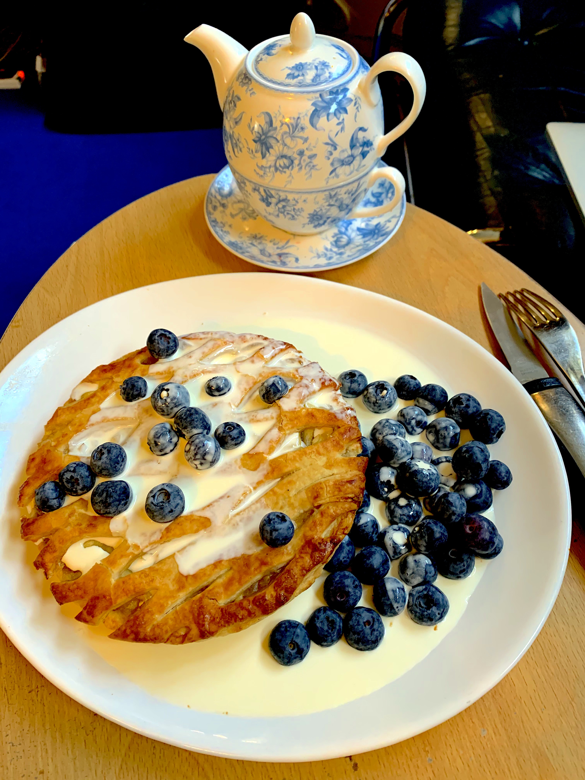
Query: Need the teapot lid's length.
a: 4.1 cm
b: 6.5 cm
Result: b
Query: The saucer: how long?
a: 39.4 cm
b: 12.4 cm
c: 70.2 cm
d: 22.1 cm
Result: b
